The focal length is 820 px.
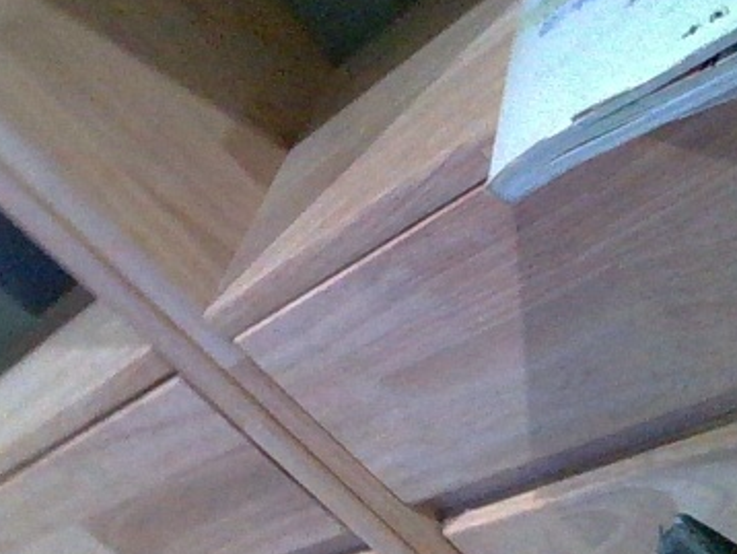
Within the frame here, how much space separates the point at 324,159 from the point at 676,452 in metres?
0.211

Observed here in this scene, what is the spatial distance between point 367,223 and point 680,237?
104 millimetres

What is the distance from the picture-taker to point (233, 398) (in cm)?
37.0

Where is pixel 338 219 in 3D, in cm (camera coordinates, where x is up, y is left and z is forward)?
(2.2, 1.2, 31.8)

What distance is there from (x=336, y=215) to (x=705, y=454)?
0.606ft

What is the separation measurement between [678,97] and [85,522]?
392 mm

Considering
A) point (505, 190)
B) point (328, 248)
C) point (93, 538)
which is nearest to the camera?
point (505, 190)

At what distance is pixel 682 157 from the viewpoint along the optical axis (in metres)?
0.272

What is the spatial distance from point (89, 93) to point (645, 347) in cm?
27.9

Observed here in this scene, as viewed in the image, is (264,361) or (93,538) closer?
(264,361)

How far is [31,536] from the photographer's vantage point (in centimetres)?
48.1

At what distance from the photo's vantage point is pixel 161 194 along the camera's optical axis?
403 millimetres

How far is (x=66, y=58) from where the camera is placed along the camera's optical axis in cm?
40.2

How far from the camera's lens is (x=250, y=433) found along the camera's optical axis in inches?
15.01

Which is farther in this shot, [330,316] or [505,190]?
[330,316]

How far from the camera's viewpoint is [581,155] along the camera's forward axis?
225 mm

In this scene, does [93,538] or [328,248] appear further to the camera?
[93,538]

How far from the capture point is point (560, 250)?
0.979ft

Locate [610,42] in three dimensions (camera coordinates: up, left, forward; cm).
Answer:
(6.2, -6.4, 23.8)

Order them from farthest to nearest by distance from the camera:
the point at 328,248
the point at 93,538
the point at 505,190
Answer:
the point at 93,538 > the point at 328,248 > the point at 505,190

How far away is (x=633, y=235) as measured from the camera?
11.47 inches

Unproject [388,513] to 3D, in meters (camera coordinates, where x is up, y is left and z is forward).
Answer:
(-0.119, -0.010, 0.408)
